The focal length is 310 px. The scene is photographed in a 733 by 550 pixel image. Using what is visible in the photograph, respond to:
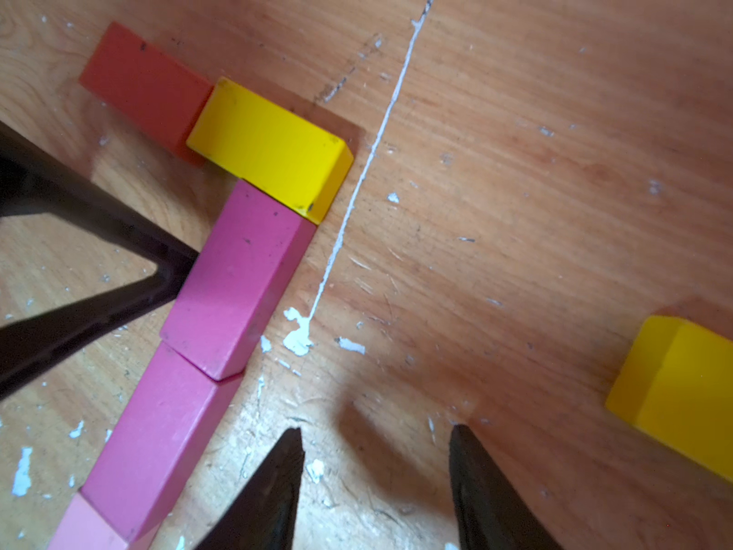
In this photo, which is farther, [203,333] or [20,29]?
[20,29]

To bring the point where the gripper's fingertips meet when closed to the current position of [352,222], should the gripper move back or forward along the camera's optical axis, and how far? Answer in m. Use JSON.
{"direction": "forward", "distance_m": 0.024}

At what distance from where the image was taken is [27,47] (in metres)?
0.174

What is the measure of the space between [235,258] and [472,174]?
0.295ft

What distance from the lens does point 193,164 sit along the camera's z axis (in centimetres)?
13.5

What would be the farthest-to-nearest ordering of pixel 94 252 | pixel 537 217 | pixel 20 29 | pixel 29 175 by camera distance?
pixel 20 29 > pixel 94 252 > pixel 537 217 > pixel 29 175

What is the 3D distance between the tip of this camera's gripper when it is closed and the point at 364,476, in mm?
23

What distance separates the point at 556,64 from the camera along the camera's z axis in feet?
0.348

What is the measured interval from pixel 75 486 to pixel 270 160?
0.516 ft

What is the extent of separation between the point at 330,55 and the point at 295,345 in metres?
0.112

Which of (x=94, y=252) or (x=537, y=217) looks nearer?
(x=537, y=217)

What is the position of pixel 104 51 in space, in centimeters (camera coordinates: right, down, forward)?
(-11.3, -9.0, 13.6)

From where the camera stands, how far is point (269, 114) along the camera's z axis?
116 mm

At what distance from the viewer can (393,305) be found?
113 millimetres

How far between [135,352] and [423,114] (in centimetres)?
15.3

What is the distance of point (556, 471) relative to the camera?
0.096 m

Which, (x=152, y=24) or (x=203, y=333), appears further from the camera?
(x=152, y=24)

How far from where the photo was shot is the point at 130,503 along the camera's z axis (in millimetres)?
116

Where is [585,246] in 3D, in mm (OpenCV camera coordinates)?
(73, -9, 99)

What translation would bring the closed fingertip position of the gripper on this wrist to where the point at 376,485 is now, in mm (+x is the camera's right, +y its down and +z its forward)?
(-1, 20, 13)

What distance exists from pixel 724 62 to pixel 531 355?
0.353ft

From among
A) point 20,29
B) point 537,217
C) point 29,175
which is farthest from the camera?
point 20,29

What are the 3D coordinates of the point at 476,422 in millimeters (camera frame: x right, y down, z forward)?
(37, 46, 103)

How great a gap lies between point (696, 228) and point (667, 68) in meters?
0.051

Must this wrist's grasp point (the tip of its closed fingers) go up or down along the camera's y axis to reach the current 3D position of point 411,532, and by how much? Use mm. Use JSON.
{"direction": "down", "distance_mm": 32}

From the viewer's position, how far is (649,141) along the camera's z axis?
0.097 metres

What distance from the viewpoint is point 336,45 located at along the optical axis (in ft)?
0.420
